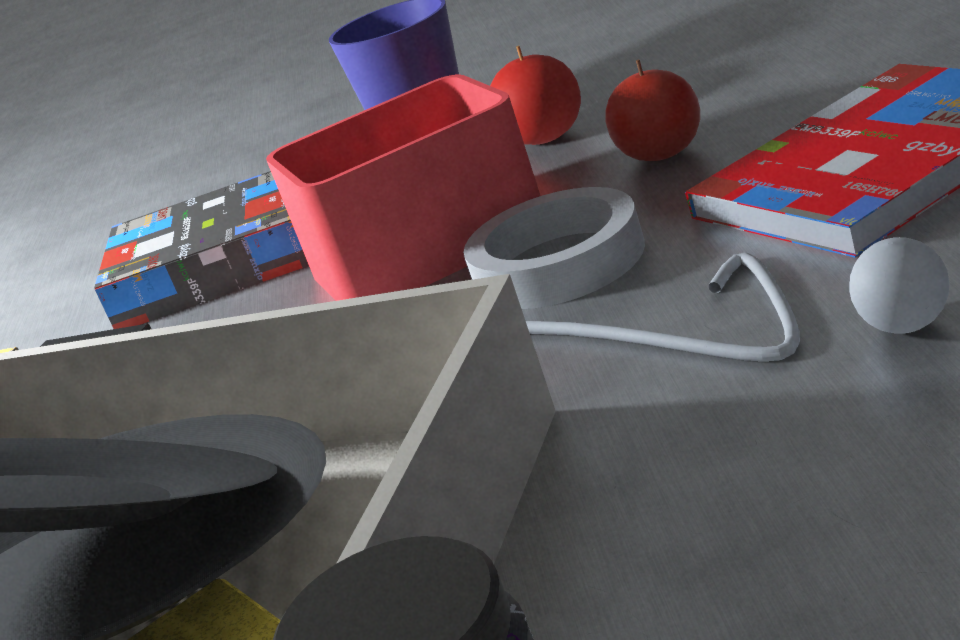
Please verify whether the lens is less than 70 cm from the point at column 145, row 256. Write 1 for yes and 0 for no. 0
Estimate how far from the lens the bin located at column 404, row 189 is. 81.7 cm
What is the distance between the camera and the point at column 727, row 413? 61.9 cm
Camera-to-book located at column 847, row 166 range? 76.3 cm
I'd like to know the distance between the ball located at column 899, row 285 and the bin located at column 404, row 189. 31.4 cm
